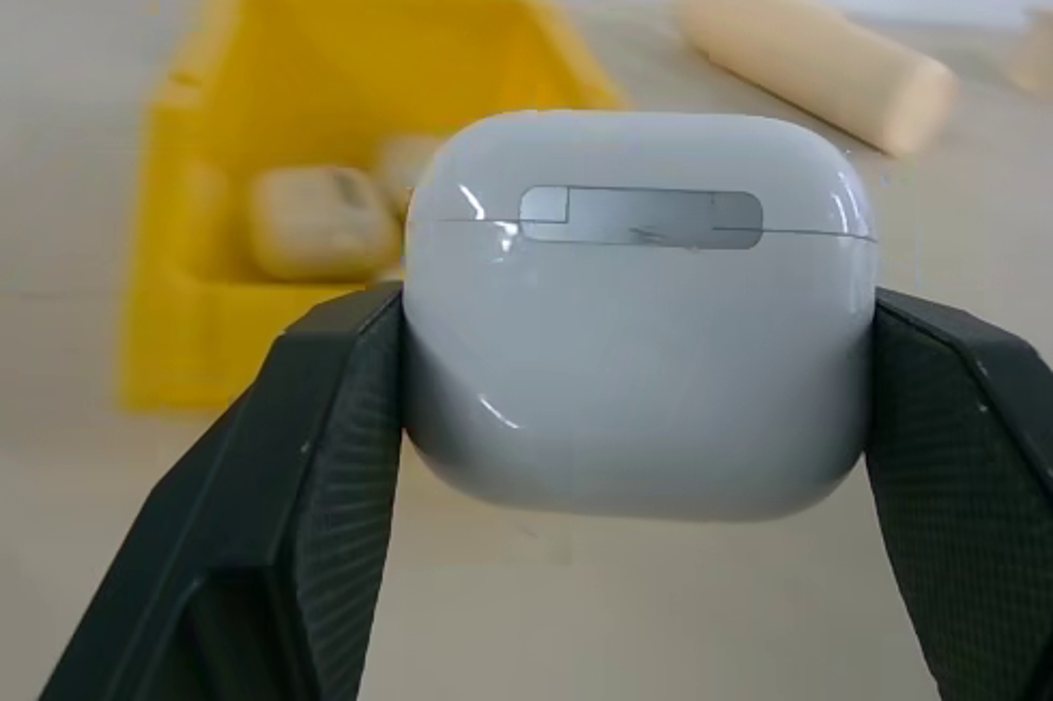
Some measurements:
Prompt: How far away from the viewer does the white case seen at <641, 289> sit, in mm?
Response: 87mm.

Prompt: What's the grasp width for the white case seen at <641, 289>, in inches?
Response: About 1.9in, judging by the image.

